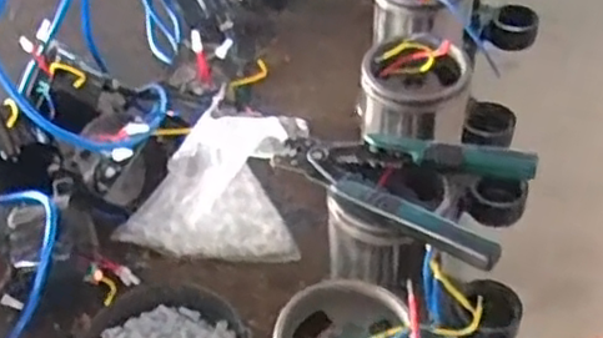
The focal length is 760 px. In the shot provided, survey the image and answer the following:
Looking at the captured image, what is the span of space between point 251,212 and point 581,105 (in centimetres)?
132.9

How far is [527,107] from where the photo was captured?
186.2 cm

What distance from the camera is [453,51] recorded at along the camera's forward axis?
0.66 metres

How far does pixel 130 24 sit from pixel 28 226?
1.251 feet

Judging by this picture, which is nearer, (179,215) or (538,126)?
(179,215)

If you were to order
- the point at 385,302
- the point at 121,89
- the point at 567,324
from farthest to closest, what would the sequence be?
the point at 567,324 → the point at 121,89 → the point at 385,302

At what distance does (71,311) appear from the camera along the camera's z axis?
0.69 meters

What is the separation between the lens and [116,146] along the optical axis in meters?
0.69

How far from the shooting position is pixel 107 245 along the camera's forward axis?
729 millimetres

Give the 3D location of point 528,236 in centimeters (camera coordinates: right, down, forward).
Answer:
(49.9, 14.9, 169.9)

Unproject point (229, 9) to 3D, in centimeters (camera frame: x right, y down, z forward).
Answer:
(-9.1, -20.1, 95.7)

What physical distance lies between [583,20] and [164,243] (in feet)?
4.49

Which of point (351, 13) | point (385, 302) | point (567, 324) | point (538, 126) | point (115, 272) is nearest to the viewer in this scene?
point (385, 302)

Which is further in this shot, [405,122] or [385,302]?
[405,122]

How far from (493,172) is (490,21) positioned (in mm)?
435

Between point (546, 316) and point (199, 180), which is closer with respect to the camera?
point (199, 180)

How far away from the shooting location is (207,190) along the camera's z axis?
0.71 metres

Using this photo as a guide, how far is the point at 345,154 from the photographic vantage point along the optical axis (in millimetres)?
566

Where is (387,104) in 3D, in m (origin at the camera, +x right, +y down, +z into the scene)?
(0.071, -0.053, 0.632)

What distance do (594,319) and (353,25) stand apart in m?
0.96

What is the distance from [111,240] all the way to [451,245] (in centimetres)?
37.0

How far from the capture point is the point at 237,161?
0.71 meters

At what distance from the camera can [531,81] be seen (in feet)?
6.03
